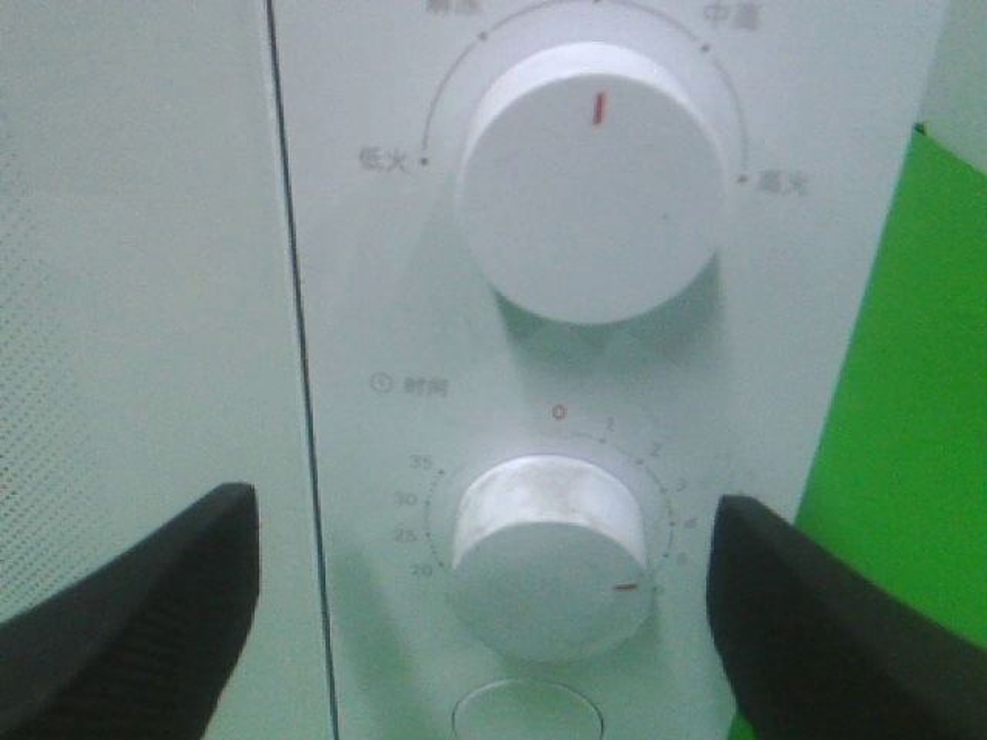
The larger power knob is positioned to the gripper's right.
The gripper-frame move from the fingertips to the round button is 8 millimetres to the right, 71 millimetres down and 34 millimetres forward.
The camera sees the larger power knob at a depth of 102 millimetres.
